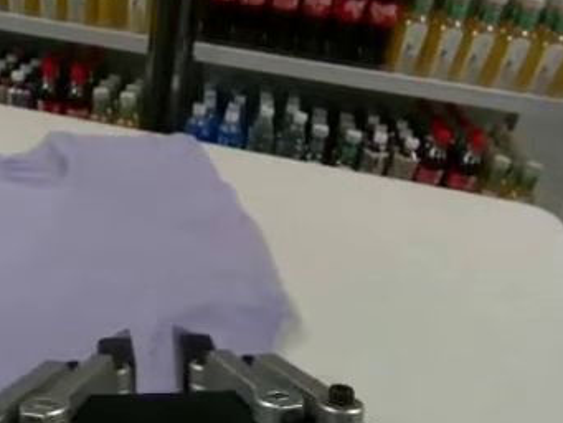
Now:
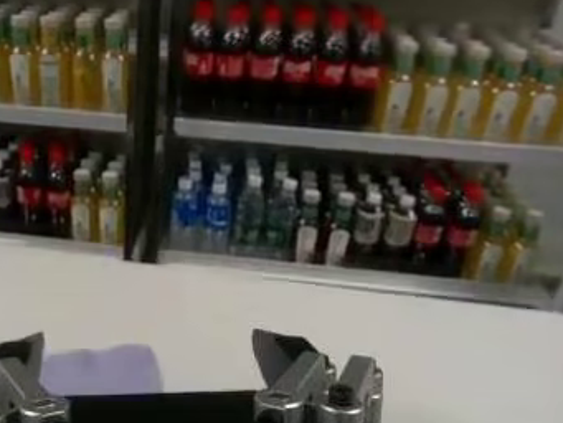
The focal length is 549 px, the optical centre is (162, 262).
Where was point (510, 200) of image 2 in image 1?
[513, 151]
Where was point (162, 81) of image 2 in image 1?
[185, 4]
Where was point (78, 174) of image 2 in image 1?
[97, 92]
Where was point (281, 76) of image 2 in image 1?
[302, 8]
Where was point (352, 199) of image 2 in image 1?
[359, 137]
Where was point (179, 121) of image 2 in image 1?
[198, 46]
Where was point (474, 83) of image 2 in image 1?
[489, 28]
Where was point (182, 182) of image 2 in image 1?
[196, 108]
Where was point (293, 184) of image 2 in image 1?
[303, 117]
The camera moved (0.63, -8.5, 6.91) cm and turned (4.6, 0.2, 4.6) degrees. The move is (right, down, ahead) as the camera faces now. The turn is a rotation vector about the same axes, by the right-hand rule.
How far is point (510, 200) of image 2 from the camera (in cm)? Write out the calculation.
In image 1: (513, 151)
Lens distortion: small
Without the rotation = (513, 151) rotated by (-4.6, -0.2, -4.6) degrees = (497, 169)
Shift in y = 169 - 200 = -31 px
Pixels from centre = 169 - 262 = -93 px
Depth = (focal length · move down - pixels from centre · move ahead) / shift = (549 · (-8.5) - (-93) · 6.91) / (-31) = (-4666.5 - (-642.63)) / (-31) = -4023.87 / (-31) = 129.8 cm
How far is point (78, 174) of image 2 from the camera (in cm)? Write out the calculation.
In image 1: (97, 92)
Lens distortion: small
Without the rotation = (97, 92) rotated by (-4.6, -0.2, -4.6) degrees = (85, 145)
Shift in y = 145 - 174 = -29 px
Pixels from centre = 145 - 262 = -117 px
Depth = (focal length · move down - pixels from centre · move ahead) / shift = (549 · (-8.5) - (-117) · 6.91) / (-29) = (-4666.5 - (-808.47)) / (-29) = -3858.03 / (-29) = 133.0 cm
